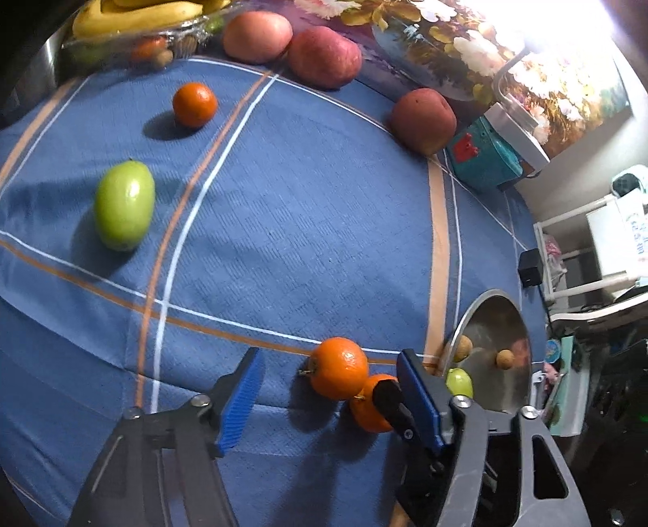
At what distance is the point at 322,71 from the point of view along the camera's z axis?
0.577ft

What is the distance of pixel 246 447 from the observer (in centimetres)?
12.0

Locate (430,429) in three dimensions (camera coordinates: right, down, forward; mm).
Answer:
(35, 49, 69)

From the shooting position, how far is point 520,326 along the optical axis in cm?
24.5

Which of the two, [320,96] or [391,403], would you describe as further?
[320,96]

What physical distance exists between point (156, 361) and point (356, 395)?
0.12 metres

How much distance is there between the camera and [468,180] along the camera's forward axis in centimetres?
27.9

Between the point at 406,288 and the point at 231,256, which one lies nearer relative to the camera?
the point at 231,256

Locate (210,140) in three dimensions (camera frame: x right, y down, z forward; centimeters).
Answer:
(-8.5, -10.5, 14.3)

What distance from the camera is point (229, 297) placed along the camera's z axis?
0.13 metres

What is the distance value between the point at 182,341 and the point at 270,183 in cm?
11.5

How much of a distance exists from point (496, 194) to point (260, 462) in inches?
19.39

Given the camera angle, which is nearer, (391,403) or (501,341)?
(391,403)

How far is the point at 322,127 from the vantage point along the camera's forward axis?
0.615 ft

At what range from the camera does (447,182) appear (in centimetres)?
25.9

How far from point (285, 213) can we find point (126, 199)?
10.1 cm

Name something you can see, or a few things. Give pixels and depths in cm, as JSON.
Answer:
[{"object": "green fruit", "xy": [124, 211], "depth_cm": 8.7}, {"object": "small orange", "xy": [195, 104], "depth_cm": 11.6}]

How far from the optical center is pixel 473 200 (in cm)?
28.7
